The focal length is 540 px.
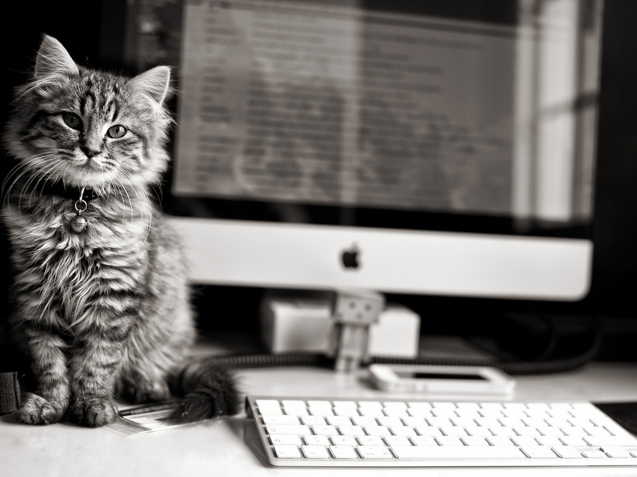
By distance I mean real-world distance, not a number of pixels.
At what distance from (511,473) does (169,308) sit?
48 centimetres

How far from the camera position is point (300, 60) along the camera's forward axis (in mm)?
910

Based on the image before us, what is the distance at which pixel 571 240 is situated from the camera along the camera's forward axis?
39.0 inches

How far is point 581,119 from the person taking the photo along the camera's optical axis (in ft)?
3.28

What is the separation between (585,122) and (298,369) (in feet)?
2.28

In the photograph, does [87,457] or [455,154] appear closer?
[87,457]

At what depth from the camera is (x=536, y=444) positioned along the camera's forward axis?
1.85 feet

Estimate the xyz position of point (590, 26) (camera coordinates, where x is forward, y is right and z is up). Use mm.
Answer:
(1003, 508, 397)

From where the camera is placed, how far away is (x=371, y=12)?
926mm

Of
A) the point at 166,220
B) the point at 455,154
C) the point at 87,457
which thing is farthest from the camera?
the point at 455,154

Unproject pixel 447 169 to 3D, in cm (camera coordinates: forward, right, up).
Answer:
(96, 23, 12)

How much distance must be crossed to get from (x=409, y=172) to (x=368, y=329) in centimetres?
29

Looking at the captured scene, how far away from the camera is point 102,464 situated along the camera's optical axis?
50 cm

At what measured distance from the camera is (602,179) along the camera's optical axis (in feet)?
4.28

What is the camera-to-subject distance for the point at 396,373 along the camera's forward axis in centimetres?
85

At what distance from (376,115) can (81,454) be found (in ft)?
2.22

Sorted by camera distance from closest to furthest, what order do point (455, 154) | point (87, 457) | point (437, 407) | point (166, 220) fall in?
point (87, 457) → point (437, 407) → point (166, 220) → point (455, 154)

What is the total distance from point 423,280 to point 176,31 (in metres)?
0.60

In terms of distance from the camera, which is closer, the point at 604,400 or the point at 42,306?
the point at 42,306

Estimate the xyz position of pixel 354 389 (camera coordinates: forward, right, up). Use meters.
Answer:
(0.80, 0.05, -0.23)

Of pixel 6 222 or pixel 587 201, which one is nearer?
pixel 6 222

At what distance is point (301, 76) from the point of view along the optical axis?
0.91 meters

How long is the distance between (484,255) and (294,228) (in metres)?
0.35
